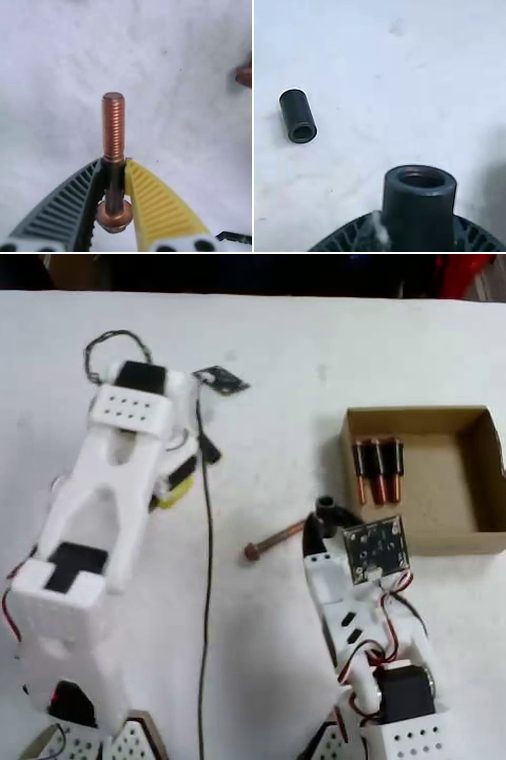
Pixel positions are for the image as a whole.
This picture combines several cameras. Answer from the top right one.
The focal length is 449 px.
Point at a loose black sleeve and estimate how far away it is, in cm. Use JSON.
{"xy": [299, 117], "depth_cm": 27.1}
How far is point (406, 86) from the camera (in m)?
0.328
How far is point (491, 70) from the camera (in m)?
0.351
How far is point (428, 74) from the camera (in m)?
0.340
